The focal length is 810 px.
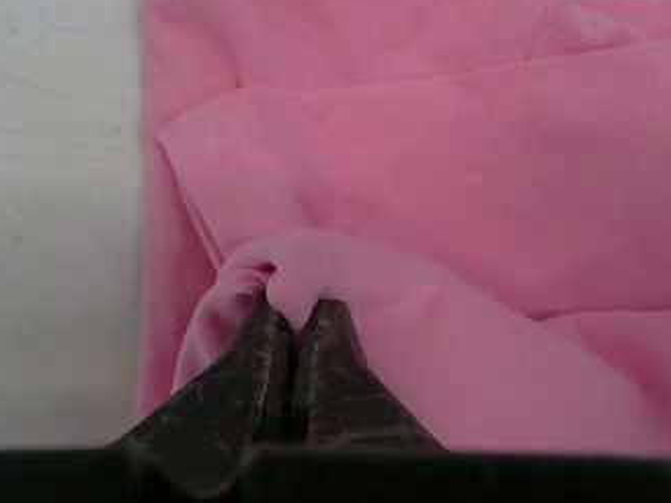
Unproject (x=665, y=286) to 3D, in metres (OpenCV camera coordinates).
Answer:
(0.088, 0.009, 0.215)

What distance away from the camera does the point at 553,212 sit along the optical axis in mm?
211

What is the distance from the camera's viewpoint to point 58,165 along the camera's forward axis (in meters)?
0.202

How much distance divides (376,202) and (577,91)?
0.061 m

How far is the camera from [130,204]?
0.669 ft

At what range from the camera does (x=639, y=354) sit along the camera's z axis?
179 mm

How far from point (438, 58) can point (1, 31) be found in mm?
112

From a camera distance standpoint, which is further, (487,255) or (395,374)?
(487,255)

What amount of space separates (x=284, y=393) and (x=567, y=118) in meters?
0.139

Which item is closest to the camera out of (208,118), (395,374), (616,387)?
(395,374)

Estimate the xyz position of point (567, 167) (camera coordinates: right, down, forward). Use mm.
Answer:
(61, -22, 211)

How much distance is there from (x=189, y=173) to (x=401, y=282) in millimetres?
70

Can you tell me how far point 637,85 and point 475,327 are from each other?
9.6cm

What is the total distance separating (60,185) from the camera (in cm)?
20.2

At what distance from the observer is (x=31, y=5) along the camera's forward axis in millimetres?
202

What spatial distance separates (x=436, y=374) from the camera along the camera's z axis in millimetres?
156

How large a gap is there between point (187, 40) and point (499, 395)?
0.380 ft

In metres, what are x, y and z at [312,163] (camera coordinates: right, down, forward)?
(-0.006, -0.022, 0.202)

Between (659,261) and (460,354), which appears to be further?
(659,261)

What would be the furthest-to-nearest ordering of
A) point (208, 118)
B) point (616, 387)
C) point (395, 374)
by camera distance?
point (208, 118)
point (616, 387)
point (395, 374)

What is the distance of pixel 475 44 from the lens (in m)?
0.211

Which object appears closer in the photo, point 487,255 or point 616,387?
point 616,387

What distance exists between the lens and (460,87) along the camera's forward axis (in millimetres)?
208
